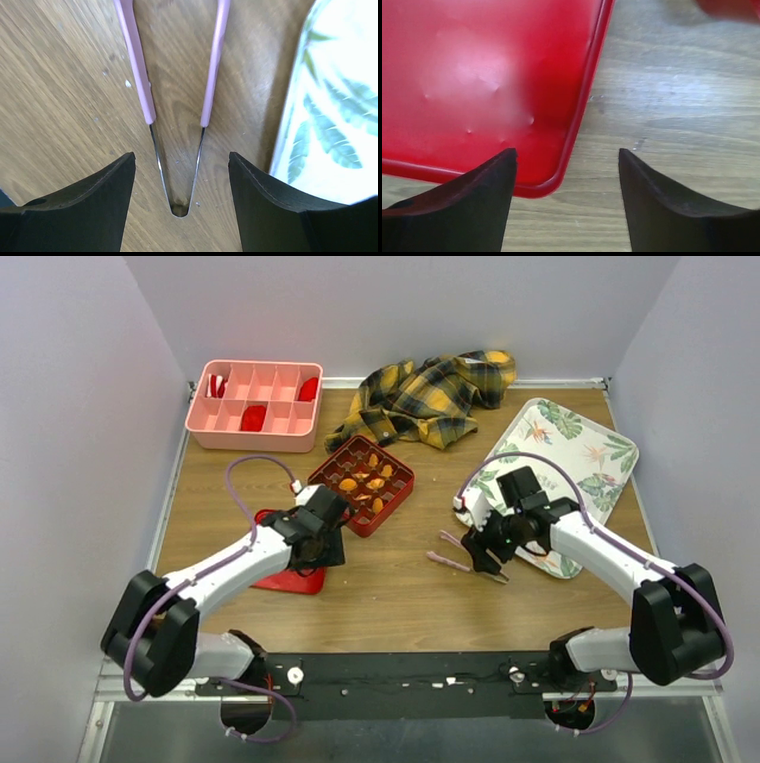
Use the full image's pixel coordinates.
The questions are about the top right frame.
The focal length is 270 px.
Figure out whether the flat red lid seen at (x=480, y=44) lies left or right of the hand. Left
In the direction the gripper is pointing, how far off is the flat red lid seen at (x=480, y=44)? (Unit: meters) Approx. 0.057 meters
